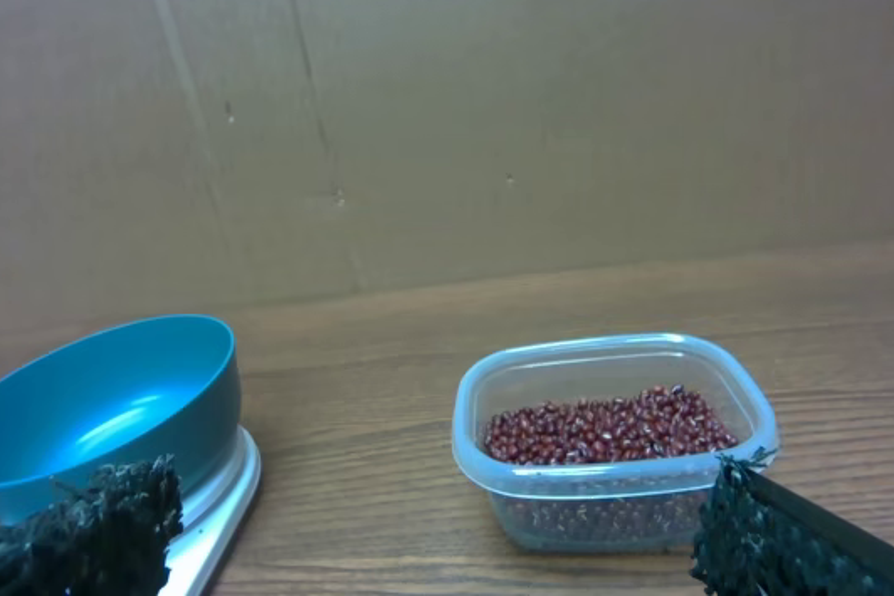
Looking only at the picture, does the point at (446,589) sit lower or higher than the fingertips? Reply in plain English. The point at (446,589) is lower in the picture.
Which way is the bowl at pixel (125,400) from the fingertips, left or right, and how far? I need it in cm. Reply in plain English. The side-to-side move that centers the gripper on the bowl at pixel (125,400) is 24.0 cm left.
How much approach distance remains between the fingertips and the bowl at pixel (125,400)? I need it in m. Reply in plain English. Along where the gripper points, the separation between its tips and the bowl at pixel (125,400) is 0.257 m.
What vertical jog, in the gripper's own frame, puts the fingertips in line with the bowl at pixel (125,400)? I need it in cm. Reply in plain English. For the arm to point straight at the bowl at pixel (125,400), its up/down shift in the tool frame is 16.9 cm down.
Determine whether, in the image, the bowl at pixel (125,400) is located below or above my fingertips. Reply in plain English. The bowl at pixel (125,400) appears above the fingertips in the image.
